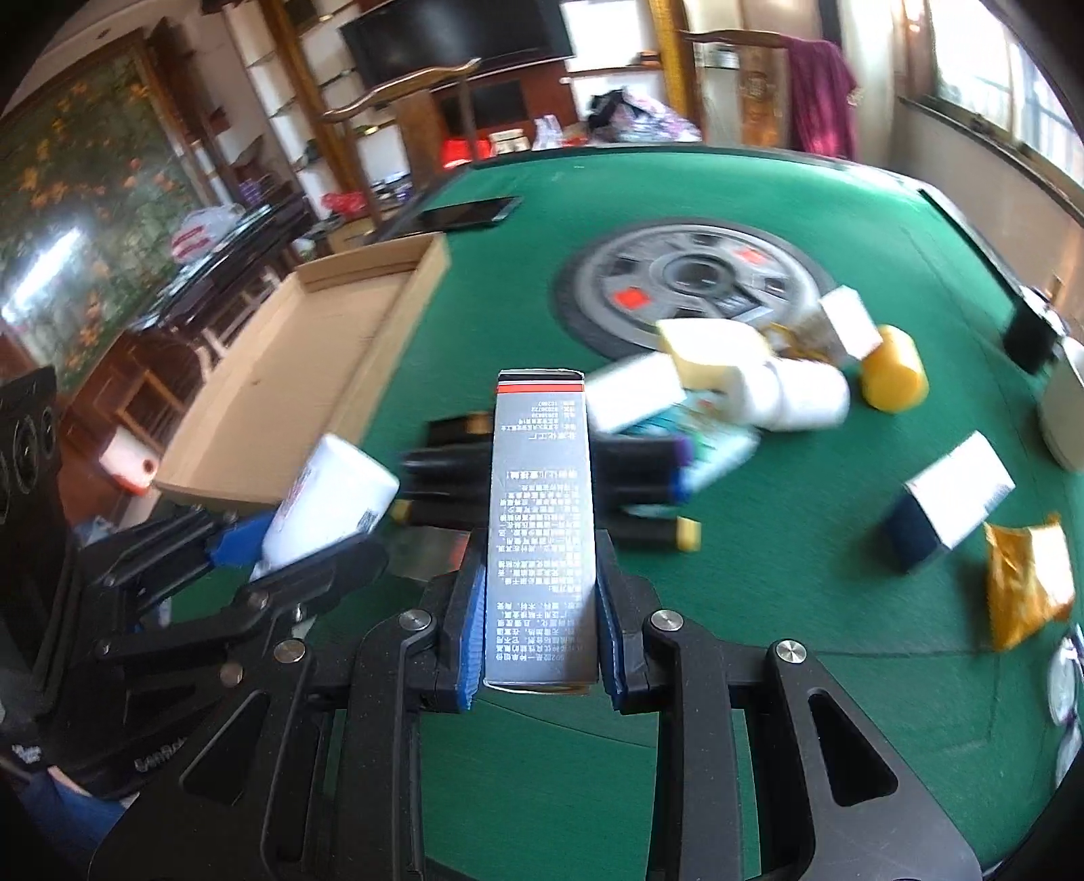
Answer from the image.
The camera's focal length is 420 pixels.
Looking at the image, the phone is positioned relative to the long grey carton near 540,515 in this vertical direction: up.
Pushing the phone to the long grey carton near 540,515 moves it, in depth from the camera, closer
